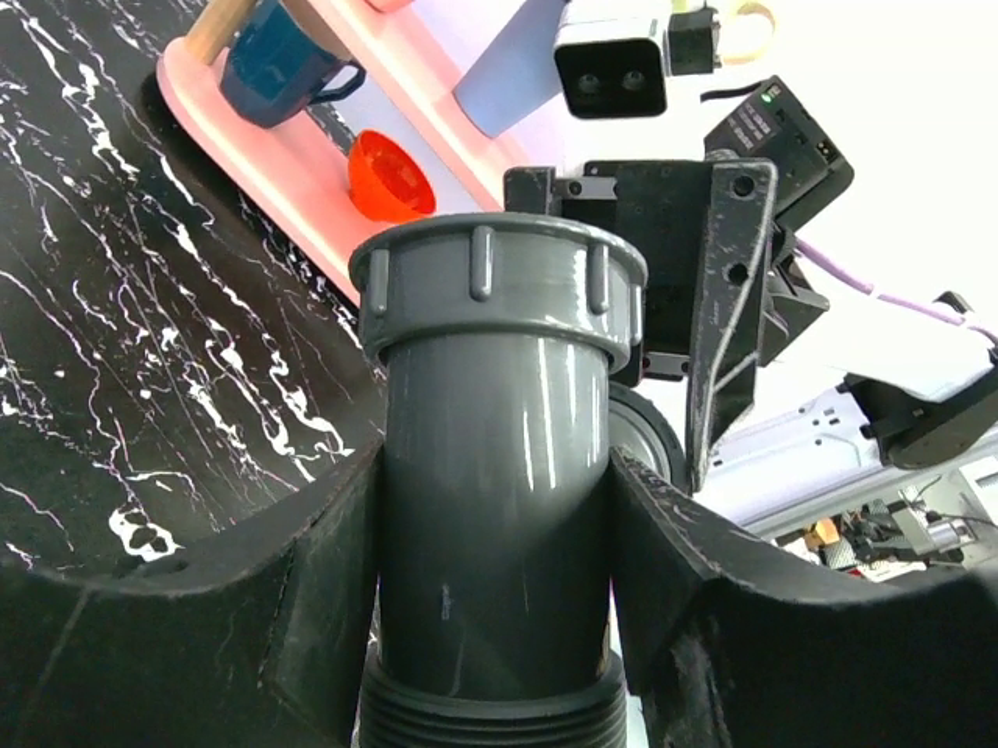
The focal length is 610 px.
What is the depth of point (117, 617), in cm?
4.6
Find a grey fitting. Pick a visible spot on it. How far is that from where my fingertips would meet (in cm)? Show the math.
Where the fingertips would meet: pixel (493, 458), depth: about 14.9 cm
Grey fitting: pixel (546, 276), depth: about 11.8 cm
Ahead = object depth - fingertip depth = 11.8 - 14.9 = -3.1 cm
Right of the fingertips: about 1.1 cm
Down from the fingertips: about -3.9 cm
Distance = sqrt(ahead^2 + right^2 + down^2) = sqrt((-3.1)^2 + 1.1^2 + (-3.9)^2) = 5.1 cm
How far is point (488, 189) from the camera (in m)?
0.520
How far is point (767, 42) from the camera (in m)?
0.466
